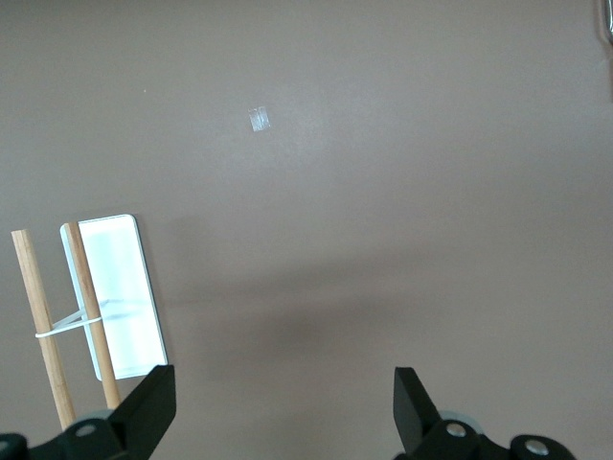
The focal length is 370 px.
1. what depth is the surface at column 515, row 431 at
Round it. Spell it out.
twenty-three inches
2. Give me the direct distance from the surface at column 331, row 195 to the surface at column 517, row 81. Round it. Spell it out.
twelve inches
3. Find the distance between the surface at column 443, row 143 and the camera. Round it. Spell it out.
twenty-one inches
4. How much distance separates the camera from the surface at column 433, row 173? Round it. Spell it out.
twenty-one inches
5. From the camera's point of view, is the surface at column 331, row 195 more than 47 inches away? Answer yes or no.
no
